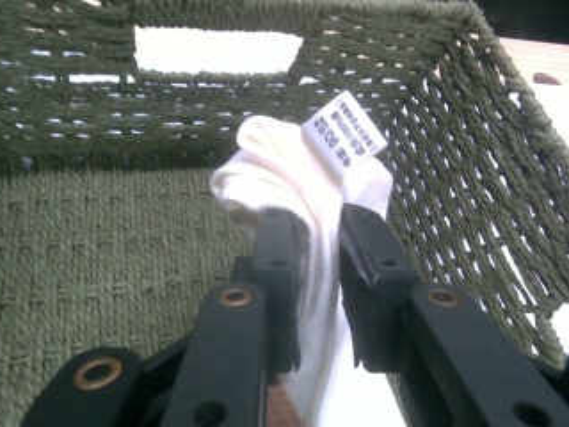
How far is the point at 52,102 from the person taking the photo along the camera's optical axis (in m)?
0.182

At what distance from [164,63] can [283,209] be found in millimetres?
243

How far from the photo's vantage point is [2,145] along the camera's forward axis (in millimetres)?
197

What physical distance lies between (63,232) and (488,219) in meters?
0.219

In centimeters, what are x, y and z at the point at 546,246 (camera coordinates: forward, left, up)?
(16.9, -11.4, -1.4)

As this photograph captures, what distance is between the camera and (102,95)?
18.4 centimetres

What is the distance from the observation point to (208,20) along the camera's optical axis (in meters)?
0.166

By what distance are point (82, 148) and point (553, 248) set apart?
236 millimetres

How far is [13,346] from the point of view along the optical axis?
0.555 feet

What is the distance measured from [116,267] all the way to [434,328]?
0.173 meters

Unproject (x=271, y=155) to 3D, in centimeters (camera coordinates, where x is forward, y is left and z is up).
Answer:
(11.2, 0.4, 1.7)

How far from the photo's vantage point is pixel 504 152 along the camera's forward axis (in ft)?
0.610

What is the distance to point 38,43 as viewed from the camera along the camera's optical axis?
15.8 cm

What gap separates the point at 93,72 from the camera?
0.176 meters

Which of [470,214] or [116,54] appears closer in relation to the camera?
[116,54]

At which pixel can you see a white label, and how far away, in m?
(344, 127), 0.109 m

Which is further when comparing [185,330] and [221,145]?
[221,145]

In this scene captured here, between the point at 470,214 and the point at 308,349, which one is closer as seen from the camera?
the point at 308,349
